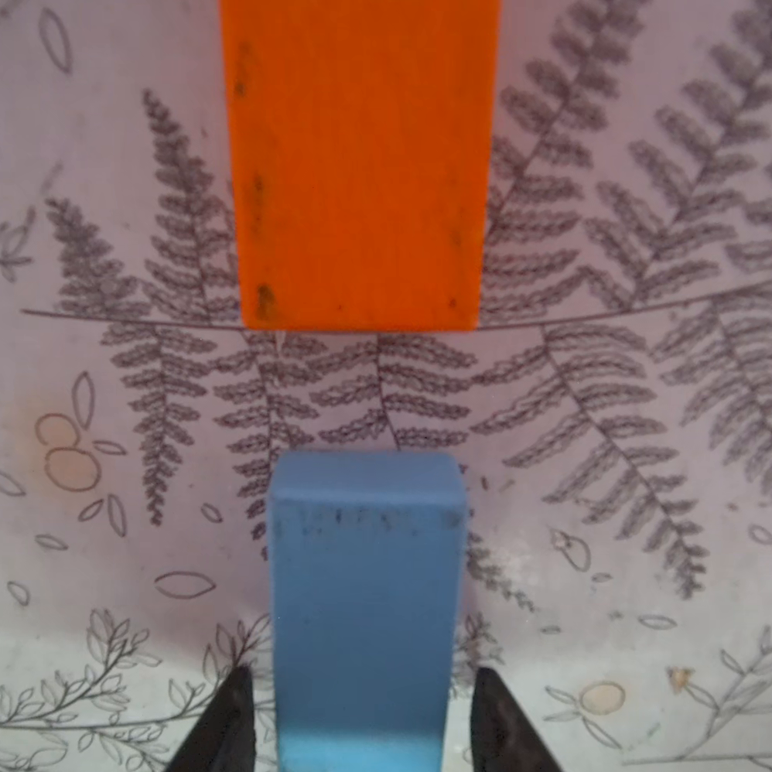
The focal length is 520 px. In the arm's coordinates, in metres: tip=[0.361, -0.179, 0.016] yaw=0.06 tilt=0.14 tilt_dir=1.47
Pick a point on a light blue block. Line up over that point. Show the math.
Light blue block: at (367, 594)
Going straight down, the gripper lands at: (367, 687)
Offset right in the image ~ 0.000 m
Offset up in the image ~ 0.029 m
Image right, in the arm's axes = (cos(yaw), sin(yaw)) = (cos(0.06), sin(0.06)) = (0.998, 0.060)
Image up, in the arm's axes = (-sin(yaw), cos(yaw)) = (-0.060, 0.998)
Move = offset right * image right + offset up * image up = 0.000 * (0.998, 0.060) + 0.029 * (-0.060, 0.998) = (-0.002, 0.029) m
Goal = tip + move = (0.361, -0.179) + (-0.002, 0.029) = (0.359, -0.150) m
Length of the move = sqrt((-0.002)**2 + 0.029**2) = 0.029 m
Lined up before moving (within 0.02 m)? 0.029 >= 0.02, so no
